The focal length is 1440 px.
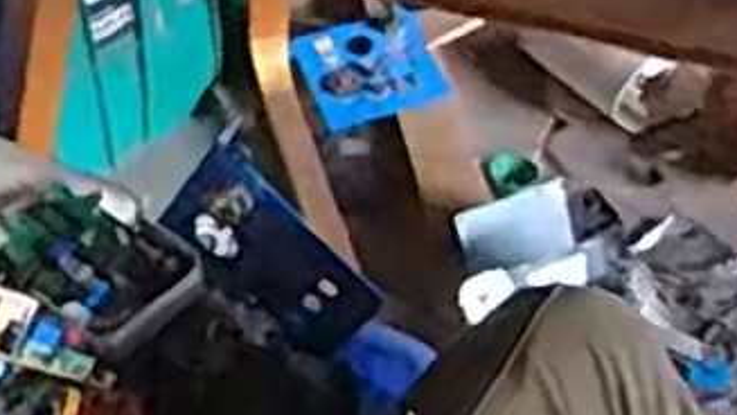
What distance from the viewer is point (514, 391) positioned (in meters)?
0.702

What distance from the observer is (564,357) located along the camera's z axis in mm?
724

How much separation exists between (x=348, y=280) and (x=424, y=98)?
0.821 metres

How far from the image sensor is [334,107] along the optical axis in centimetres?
178.6

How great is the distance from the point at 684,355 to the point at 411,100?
20.71 inches

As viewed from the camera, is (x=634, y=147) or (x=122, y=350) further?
(x=634, y=147)

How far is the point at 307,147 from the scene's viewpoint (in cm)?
173.3

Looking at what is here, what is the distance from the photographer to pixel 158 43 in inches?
66.64

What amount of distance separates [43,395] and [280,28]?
0.987 meters

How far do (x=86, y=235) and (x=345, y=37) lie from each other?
0.914m

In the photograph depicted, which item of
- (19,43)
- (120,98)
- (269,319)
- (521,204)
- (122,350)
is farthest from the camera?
(120,98)

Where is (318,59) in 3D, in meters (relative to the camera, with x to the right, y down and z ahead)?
(-0.062, -0.185, 1.801)

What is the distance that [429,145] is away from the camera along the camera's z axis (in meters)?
1.772

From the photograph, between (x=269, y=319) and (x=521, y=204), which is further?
(x=521, y=204)

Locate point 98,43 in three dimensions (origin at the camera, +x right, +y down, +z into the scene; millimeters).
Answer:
(-301, -182, 1613)

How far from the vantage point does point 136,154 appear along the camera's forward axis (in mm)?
1742

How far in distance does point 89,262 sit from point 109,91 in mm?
788

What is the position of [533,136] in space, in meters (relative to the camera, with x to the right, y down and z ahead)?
(0.205, -0.088, 1.782)

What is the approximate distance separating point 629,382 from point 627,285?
80.0 centimetres

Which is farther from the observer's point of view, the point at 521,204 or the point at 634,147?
the point at 634,147

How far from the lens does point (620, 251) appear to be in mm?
1561

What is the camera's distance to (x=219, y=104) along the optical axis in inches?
69.11

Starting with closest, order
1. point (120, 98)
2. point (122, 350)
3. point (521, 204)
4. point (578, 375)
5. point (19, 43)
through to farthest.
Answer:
point (578, 375) < point (122, 350) < point (19, 43) < point (521, 204) < point (120, 98)
